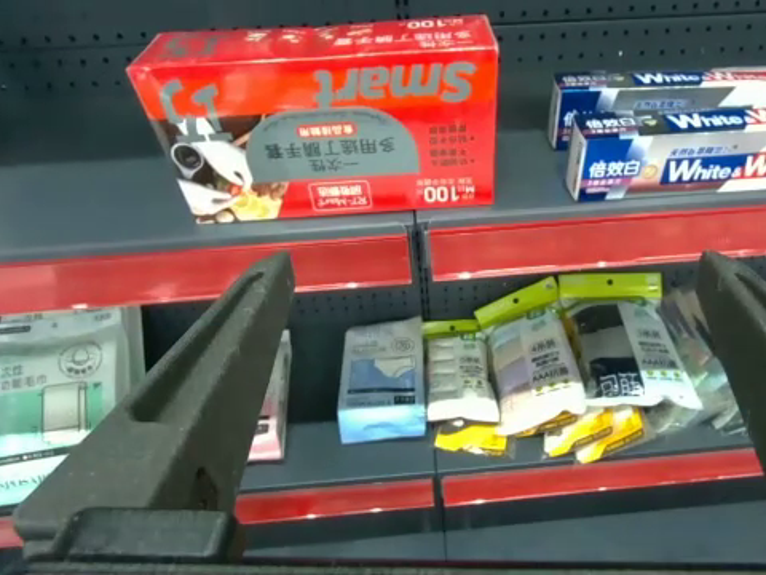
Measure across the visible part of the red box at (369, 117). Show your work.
Actual size ≈ 23.1 cm
Opposite edges: (157, 129), (494, 110)
Apparent size = √((494 − 157)² + (129 − 110)²) = 338 px
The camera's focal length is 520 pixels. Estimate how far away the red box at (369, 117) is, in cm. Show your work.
Depth = focal length × actual size / apparent size = 520 × 23.1 / 338 = 35.5 cm
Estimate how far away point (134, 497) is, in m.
0.065
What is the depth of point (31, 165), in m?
0.477
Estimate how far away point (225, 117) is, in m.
0.347
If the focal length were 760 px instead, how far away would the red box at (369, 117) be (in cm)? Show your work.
Depth = focal length × actual size / apparent size = 760 × 23.1 / 338 = 51.9 cm
